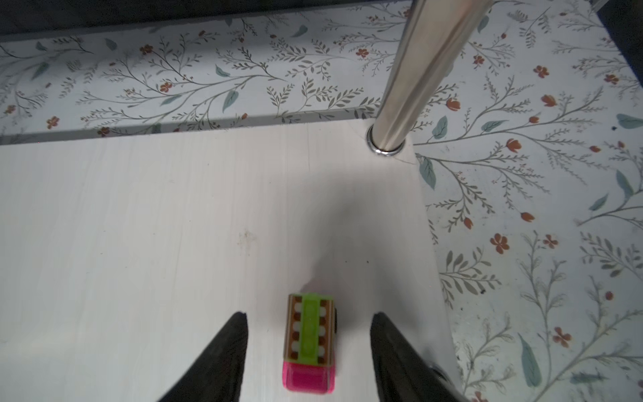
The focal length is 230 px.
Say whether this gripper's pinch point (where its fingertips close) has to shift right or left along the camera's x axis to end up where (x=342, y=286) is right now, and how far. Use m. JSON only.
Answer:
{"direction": "right", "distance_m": 0.022}

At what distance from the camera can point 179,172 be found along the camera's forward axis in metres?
0.181

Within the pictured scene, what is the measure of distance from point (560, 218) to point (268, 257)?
0.277m

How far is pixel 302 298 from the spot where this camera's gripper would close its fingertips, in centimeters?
2.3

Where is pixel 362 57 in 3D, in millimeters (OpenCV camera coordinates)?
(68, -167, 290)

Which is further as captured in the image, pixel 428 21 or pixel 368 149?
pixel 368 149

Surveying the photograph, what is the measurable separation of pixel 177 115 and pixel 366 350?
303 millimetres

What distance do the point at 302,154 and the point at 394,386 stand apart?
143mm

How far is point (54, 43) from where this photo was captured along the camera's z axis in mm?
329

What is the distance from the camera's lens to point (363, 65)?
0.287 meters

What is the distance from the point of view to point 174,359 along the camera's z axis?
140 millimetres

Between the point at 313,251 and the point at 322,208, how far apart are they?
0.030 metres

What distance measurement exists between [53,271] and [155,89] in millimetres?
224

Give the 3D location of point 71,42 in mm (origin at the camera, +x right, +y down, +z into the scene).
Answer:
(-348, -211, 328)

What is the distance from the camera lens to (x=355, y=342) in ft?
0.454

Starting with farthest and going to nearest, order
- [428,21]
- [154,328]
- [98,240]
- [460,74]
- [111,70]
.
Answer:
[111,70] → [460,74] → [98,240] → [154,328] → [428,21]

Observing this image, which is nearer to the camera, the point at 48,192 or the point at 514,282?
the point at 48,192

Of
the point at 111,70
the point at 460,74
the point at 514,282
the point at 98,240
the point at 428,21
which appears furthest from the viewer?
the point at 111,70

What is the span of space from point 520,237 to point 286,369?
24.0cm

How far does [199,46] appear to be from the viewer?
31.2 cm

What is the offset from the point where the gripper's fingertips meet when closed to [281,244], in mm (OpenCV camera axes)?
(-19, -18, 65)

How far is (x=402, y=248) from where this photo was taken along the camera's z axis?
0.505ft

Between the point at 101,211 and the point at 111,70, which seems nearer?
the point at 101,211

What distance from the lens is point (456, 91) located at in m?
0.267

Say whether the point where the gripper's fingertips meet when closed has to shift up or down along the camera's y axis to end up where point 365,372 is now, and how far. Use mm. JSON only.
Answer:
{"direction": "down", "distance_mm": 48}

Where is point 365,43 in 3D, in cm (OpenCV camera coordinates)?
(7.4, -18.9, 29.8)

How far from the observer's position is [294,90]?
28.0cm
